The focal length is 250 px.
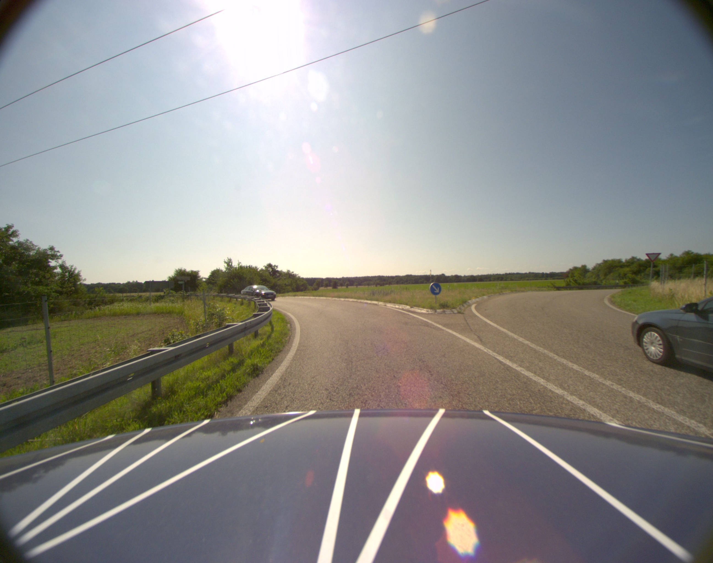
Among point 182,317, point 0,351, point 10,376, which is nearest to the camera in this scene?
point 10,376

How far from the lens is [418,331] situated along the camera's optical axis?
770cm

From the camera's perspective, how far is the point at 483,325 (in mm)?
8300

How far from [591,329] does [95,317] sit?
30755 mm

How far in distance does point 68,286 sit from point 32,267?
10.4 feet

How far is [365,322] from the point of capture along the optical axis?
950 centimetres

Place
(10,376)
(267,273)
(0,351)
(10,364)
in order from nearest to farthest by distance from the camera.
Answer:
(10,376) → (10,364) → (0,351) → (267,273)

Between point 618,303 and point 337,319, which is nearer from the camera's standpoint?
point 337,319

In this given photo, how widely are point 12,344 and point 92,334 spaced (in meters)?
2.57

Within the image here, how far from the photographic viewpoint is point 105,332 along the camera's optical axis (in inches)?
553

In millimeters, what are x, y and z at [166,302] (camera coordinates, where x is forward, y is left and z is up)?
(24393, 18659, -1757)

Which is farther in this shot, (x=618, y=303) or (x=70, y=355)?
(x=618, y=303)

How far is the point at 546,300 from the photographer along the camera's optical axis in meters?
16.3

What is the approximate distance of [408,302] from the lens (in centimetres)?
1329

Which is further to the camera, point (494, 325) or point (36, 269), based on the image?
point (36, 269)

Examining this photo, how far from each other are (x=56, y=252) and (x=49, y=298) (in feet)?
12.3

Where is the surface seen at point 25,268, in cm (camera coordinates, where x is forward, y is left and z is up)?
(2029, 2692, 128)

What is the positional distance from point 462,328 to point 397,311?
461 cm

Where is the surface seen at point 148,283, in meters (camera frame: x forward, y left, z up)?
(25.51, 21.31, 0.13)

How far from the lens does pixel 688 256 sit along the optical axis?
73633 millimetres

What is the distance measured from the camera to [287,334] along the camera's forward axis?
828cm

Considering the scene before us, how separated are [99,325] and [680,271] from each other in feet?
417

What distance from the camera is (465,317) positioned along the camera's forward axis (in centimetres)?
1020
